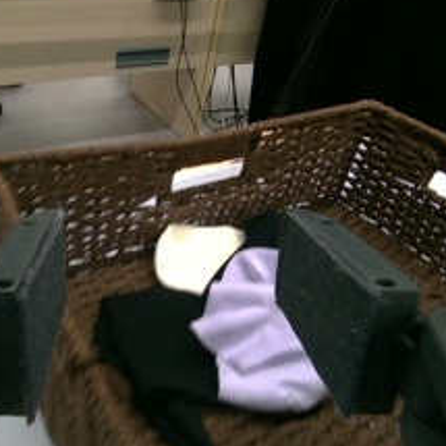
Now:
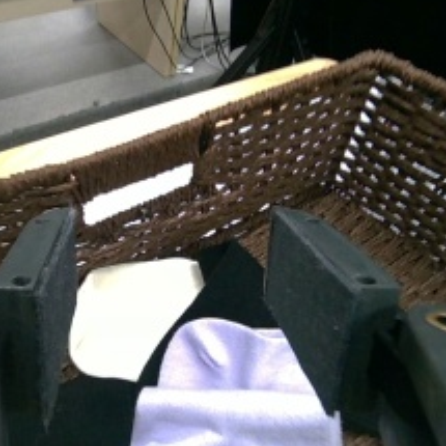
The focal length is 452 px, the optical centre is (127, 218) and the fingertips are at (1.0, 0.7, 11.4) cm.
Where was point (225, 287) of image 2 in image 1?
[264, 235]
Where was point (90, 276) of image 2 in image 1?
[169, 228]
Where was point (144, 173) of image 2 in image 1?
[214, 158]
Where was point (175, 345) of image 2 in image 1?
[232, 264]
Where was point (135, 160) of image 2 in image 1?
[210, 147]
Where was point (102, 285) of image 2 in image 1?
[177, 235]
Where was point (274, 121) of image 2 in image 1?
[300, 138]
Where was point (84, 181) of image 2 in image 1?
[178, 154]
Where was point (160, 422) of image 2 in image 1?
[225, 300]
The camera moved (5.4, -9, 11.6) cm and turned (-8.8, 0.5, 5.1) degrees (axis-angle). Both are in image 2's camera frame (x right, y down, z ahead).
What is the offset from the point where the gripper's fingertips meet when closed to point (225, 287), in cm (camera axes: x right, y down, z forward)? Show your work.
In image 1: (264, 235)
Lens distortion: small
Without the rotation = (264, 235) rotated by (8.8, -0.5, -5.1) degrees = (259, 153)
Shift in y = 153 - 287 = -134 px
Pixels from centre = 153 - 218 = -65 px
Depth = (focal length * move down - pixels from centre * move ahead) / shift = (452 * (-9) - (-65) * 11.6) / (-134) = (-4068 - (-754)) / (-134) = -3314 / (-134) = 24.7 cm
Right of the camera = (x - centre x) * depth / focal length = (225 - 127) * 24.7 / 452 = 5.4 cm
Down from the camera = (y - centre y) * depth / focal length = (287 - 218) * 24.7 / 452 = 3.8 cm
Offset = (right, down, depth) - fingertips = (5.4, 3.8, 24.7) - (1.0, 0.7, 11.4) = (4.4, 3.1, 13.3) cm
Would the fingertips close on that exact spot? no
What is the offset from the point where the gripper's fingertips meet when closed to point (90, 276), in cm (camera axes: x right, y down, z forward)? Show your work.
In image 1: (169, 228)
Lens distortion: small
Without the rotation = (169, 228) rotated by (8.8, -0.5, -5.1) degrees = (163, 155)
Shift in y = 155 - 276 = -121 px
Pixels from centre = 155 - 218 = -63 px
Depth = (focal length * move down - pixels from centre * move ahead) / shift = (452 * (-9) - (-63) * 11.6) / (-121) = (-4068 - (-730.8)) / (-121) = -3337.2 / (-121) = 27.6 cm
Right of the camera = (x - centre x) * depth / focal length = (90 - 127) * 27.6 / 452 = -2.3 cm
Down from the camera = (y - centre y) * depth / focal length = (276 - 218) * 27.6 / 452 = 3.5 cm
Offset = (right, down, depth) - fingertips = (-2.3, 3.5, 27.6) - (1.0, 0.7, 11.4) = (-3.3, 2.8, 16.2) cm
Would the fingertips close on that exact spot? no
